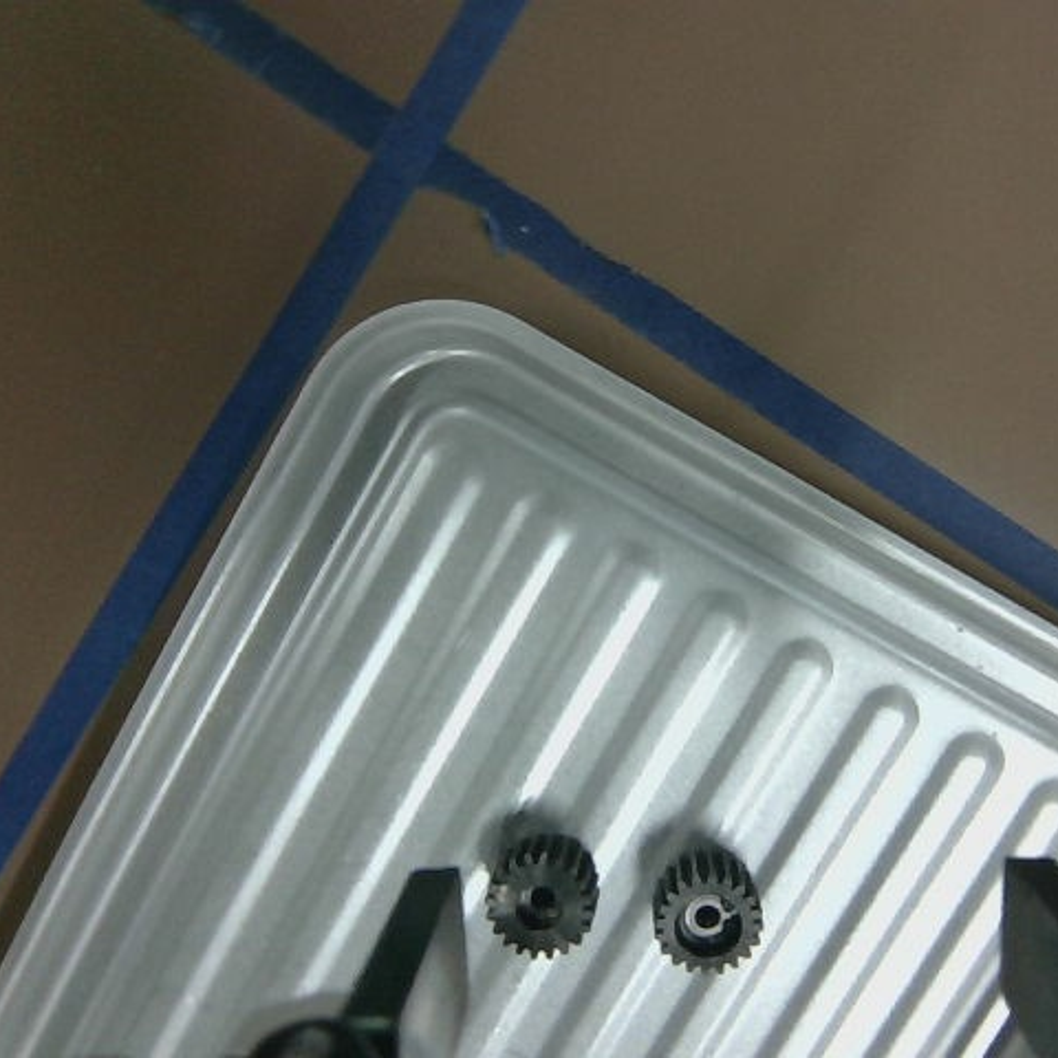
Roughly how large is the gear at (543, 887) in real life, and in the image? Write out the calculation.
Physical span: about 2.2 cm
Edges: (543, 836), (543, 953)
Span in the image = 953 - 836 = 117 px
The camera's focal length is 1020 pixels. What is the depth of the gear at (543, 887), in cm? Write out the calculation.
Distance = focal length * physical span / span in the image = 1020 * 2.2 / 117 = 19.2 cm
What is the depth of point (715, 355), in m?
0.20
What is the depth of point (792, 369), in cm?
20.1
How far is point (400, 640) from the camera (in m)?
0.20
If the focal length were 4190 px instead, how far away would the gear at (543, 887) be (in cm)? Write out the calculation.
Distance = focal length * physical span / span in the image = 4190 * 2.2 / 117 = 78.8 cm
